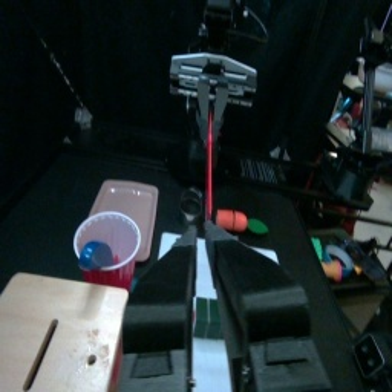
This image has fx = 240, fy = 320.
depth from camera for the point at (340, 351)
40.7 centimeters
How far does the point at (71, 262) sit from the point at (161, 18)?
58.0 centimeters
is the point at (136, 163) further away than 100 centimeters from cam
Nope
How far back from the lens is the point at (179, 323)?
7.0 centimeters
